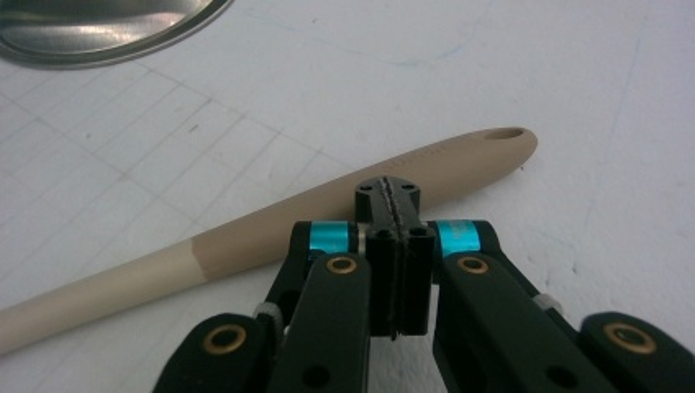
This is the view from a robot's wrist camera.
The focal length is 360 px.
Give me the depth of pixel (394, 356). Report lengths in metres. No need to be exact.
about 0.10 m
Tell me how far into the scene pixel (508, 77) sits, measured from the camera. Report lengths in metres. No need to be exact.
about 0.16 m
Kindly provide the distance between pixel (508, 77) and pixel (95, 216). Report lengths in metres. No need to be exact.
about 0.18 m
